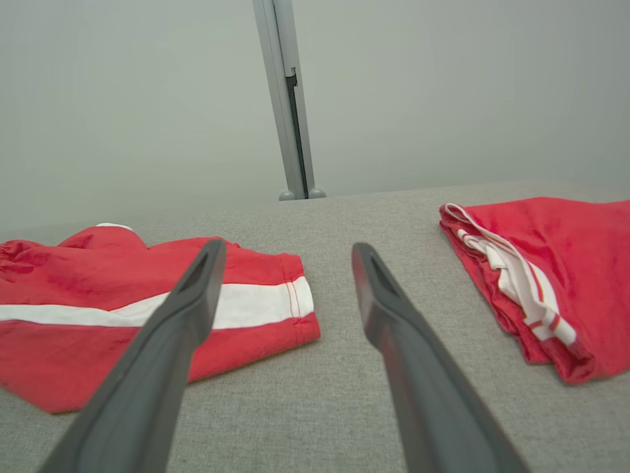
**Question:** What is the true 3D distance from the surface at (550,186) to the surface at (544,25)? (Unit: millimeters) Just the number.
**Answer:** 326

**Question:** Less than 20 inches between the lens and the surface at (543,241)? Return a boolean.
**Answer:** True

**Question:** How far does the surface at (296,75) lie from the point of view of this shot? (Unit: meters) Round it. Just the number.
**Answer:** 0.62

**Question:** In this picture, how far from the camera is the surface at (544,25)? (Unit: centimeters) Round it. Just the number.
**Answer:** 54

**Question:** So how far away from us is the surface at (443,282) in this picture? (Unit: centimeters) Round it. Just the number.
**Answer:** 27

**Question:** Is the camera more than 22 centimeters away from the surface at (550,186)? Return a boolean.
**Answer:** True

